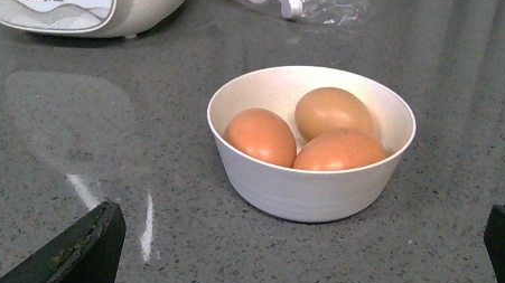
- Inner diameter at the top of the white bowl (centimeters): 11.2
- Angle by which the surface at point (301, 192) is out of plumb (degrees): 14
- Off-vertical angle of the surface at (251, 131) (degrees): 77
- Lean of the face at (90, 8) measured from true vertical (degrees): 1
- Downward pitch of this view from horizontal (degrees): 34
